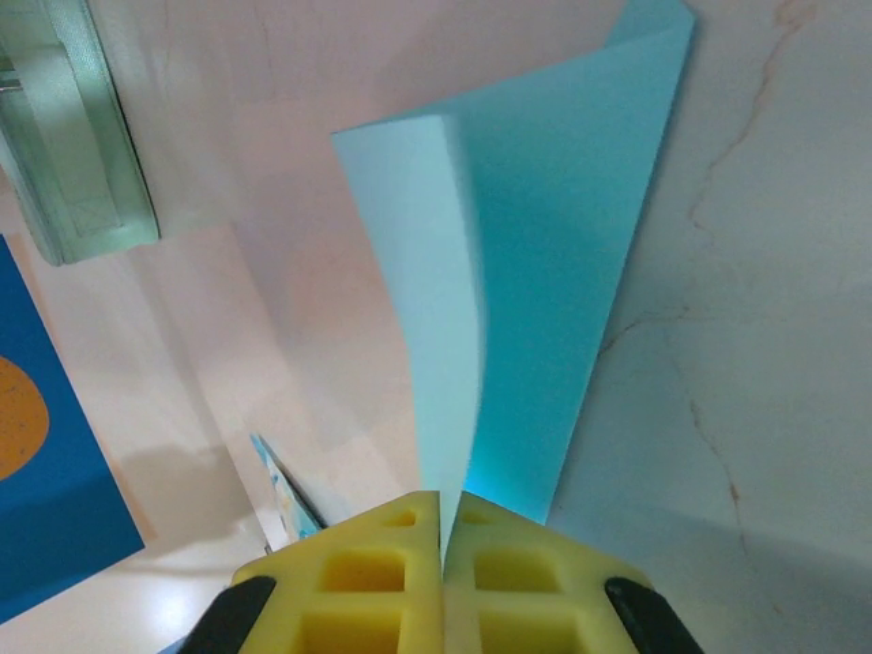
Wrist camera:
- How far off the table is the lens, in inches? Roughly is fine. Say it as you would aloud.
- Three inches
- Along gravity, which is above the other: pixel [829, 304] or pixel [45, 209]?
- Pixel [45, 209]
